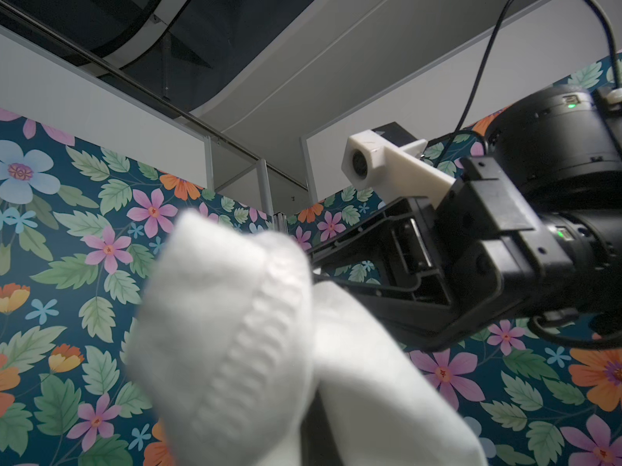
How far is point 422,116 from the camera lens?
0.744 metres

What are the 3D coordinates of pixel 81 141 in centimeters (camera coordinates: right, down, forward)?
(-40.1, -14.9, 43.7)

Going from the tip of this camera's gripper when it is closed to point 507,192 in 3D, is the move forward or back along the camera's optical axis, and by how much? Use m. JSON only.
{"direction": "forward", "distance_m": 0.024}

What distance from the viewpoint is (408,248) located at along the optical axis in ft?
0.461

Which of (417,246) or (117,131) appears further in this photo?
(117,131)

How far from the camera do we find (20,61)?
19.85 inches

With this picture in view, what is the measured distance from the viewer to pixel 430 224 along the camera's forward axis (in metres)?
0.141

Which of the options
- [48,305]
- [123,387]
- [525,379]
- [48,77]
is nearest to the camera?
[48,305]

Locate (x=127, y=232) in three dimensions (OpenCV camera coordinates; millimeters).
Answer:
(-335, 0, 461)

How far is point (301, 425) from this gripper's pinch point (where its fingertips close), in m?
0.027

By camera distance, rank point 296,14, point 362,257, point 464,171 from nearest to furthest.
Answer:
point 464,171, point 362,257, point 296,14

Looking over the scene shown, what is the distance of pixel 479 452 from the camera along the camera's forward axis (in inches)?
3.26

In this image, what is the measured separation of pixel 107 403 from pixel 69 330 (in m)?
0.118

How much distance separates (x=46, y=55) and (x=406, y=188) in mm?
811

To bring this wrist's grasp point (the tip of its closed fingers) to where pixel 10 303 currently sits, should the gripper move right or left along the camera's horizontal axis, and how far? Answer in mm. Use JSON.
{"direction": "left", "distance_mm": 385}

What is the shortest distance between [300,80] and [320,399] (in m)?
1.904

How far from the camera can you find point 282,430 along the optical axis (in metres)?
0.064

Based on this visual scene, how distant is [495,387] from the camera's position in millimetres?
515

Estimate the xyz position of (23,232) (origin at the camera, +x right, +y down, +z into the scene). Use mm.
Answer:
(-402, 0, 344)

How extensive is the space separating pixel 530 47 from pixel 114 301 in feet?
3.391

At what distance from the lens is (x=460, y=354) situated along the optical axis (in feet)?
1.810

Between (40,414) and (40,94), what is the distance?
0.567 metres

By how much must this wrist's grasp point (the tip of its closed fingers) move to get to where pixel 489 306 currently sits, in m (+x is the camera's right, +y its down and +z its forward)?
(0.076, -0.024, 0.013)

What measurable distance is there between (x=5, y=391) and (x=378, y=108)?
954 mm

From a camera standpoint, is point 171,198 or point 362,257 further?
point 171,198

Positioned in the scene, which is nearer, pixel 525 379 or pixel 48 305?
pixel 48 305

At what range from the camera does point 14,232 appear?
33.7 centimetres
